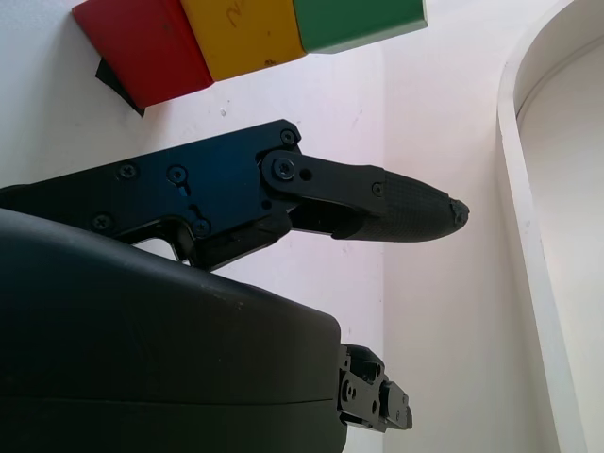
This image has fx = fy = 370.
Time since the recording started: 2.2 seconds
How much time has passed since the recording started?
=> 2.2 seconds
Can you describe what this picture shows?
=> A black robotic gripper with jointed fingers is seen up close near a row of red, yellow and green blocks on a pale surface.
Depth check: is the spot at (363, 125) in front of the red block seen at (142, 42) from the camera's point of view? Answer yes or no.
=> No.
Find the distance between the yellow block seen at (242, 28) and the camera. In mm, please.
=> 149mm.
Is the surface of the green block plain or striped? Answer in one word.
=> Plain
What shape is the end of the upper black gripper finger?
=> It tapers to a rounded tip.
